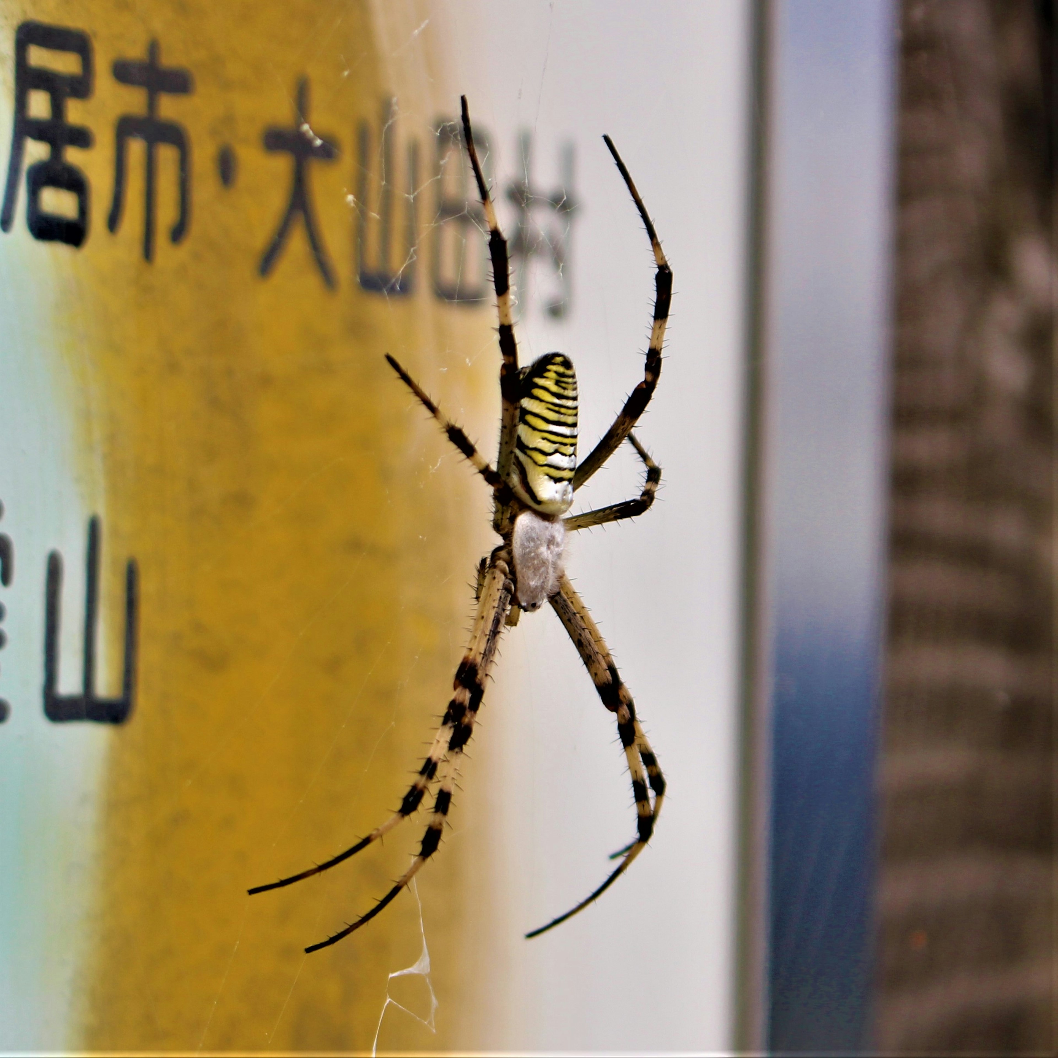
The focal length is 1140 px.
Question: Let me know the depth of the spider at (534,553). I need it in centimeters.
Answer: 10.2

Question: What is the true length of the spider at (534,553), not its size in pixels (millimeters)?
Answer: 70

